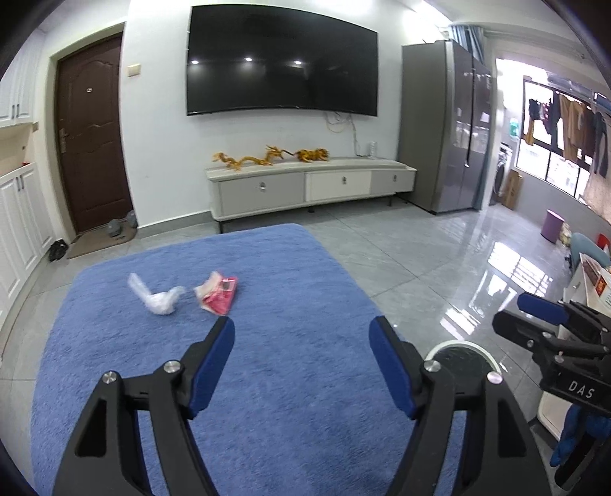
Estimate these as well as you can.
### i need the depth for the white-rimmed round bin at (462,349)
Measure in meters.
approximately 0.480 meters

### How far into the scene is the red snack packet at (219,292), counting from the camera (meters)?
approximately 0.312 meters

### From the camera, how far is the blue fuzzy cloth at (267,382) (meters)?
approximately 0.233 meters

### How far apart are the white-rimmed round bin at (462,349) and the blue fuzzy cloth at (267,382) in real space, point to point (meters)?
approximately 0.537 meters

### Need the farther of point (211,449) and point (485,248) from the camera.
point (485,248)

